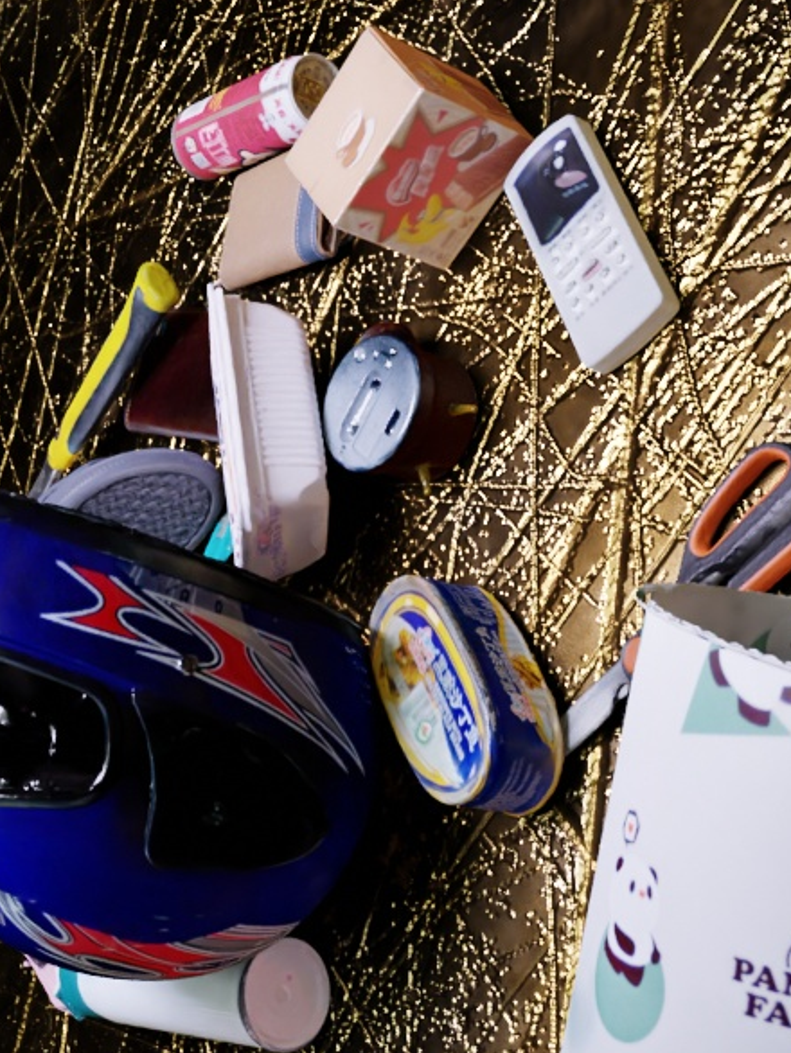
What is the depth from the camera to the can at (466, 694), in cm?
88.9
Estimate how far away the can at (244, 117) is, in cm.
113.6
